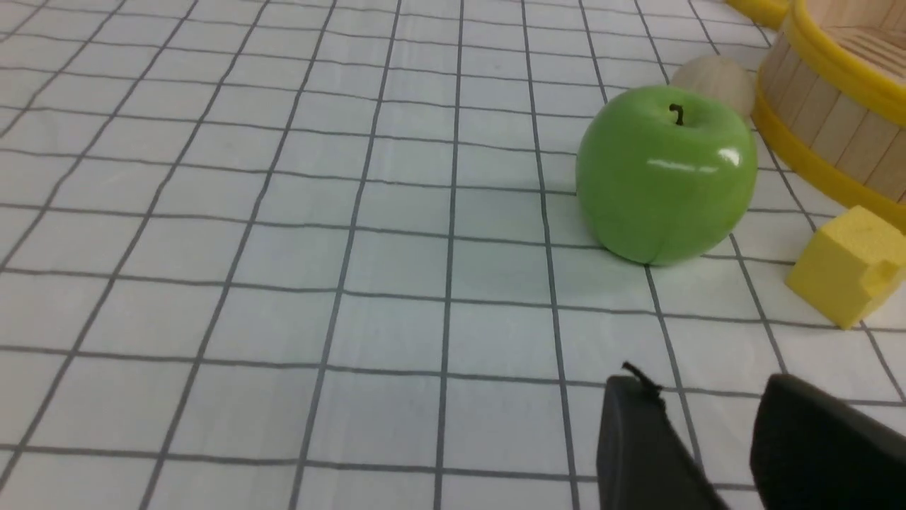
Where is the green apple located with respect to the camera? Answer as x, y, z in inches, with axes x right, y down, z forward.

(3.4, -1.7, 10.4)

